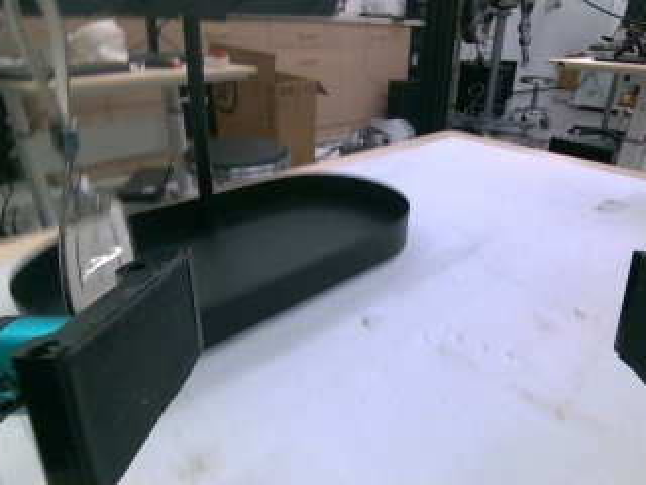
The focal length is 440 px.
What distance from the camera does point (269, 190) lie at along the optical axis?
43.3 cm

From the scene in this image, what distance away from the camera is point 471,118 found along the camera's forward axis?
3.74 metres

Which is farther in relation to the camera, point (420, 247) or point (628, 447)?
point (420, 247)

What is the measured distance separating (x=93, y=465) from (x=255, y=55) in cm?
232.8

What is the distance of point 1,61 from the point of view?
1490mm

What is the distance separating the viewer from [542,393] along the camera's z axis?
221 mm

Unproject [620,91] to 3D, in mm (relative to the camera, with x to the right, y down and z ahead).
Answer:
(2620, -1327, 3599)

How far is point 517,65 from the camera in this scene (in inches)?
149.93

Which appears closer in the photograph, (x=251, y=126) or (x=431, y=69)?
(x=251, y=126)

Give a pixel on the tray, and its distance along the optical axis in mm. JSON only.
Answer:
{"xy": [269, 243], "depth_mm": 378}

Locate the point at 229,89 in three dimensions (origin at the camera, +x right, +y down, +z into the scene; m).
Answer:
(-0.494, -0.814, 2.375)

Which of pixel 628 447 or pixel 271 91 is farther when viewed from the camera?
pixel 271 91

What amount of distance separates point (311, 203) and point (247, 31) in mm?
2376

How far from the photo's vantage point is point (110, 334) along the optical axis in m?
0.06

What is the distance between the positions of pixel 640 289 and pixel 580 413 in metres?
0.16

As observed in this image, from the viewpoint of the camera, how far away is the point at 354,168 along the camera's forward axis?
0.62 m

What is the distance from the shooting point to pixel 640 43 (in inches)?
80.01

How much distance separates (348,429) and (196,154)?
245 millimetres
